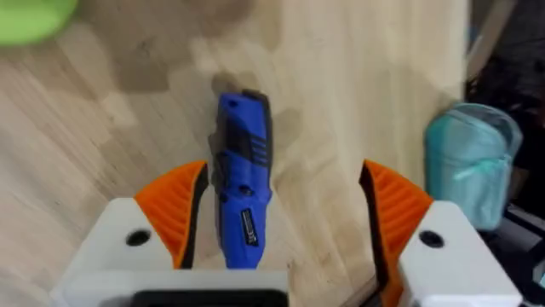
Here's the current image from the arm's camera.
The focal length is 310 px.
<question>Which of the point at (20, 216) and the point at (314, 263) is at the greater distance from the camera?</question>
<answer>Farther: the point at (314, 263)</answer>
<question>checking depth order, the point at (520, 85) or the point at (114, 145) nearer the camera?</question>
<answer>The point at (114, 145) is closest.</answer>
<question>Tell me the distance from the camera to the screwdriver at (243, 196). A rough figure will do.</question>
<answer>The depth is 29 cm.</answer>
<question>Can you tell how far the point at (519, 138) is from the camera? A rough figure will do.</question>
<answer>Depth: 40 cm.</answer>
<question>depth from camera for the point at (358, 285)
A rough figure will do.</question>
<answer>Its depth is about 55 cm.</answer>
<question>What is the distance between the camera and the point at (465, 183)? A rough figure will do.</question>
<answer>Maybe 45 cm.</answer>
